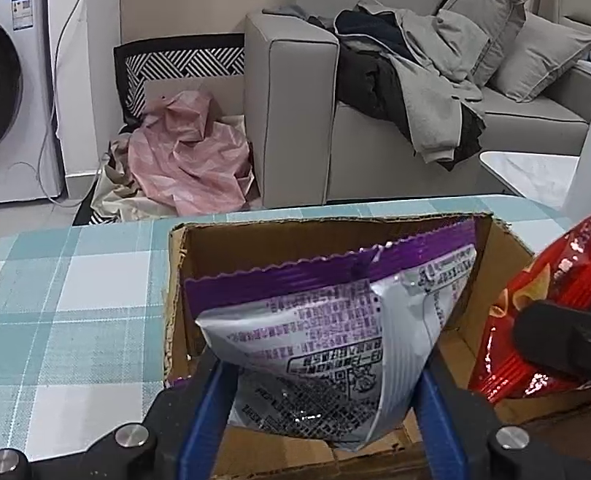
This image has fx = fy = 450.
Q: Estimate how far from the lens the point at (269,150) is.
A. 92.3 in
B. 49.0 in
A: B
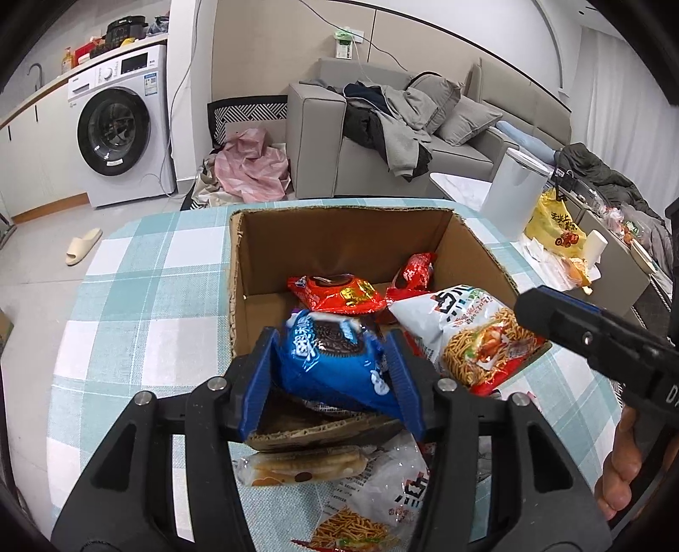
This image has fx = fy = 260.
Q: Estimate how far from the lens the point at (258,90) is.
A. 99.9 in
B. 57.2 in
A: B
